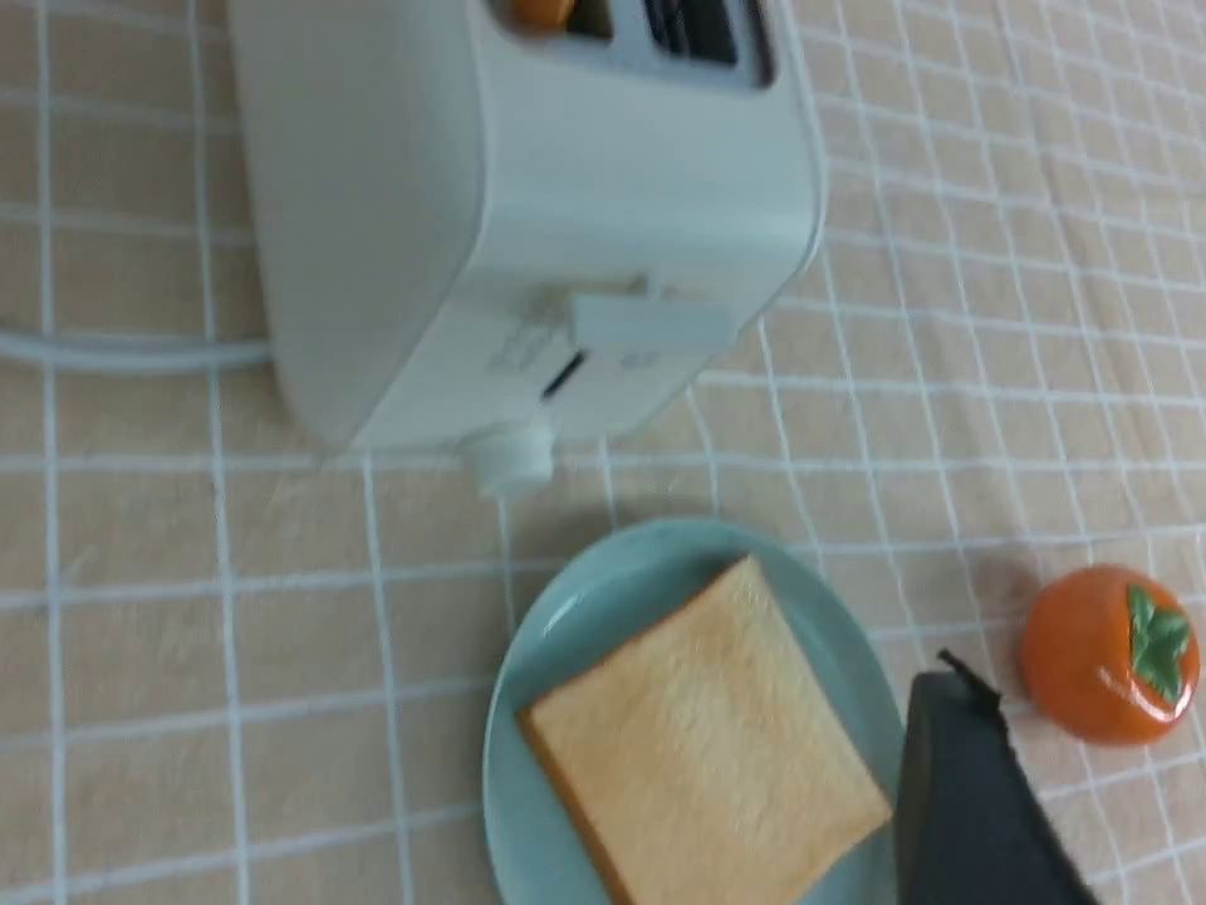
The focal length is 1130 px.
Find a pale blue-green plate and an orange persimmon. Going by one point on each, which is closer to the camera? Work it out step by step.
Pale blue-green plate: at (631, 580), depth ≈ 44.3 cm
Orange persimmon: at (1106, 642), depth ≈ 50.1 cm
Comparison: 44.3 < 50.1
Closer to the camera: pale blue-green plate
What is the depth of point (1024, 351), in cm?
62.9
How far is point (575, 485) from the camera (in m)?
0.447
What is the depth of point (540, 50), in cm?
28.5
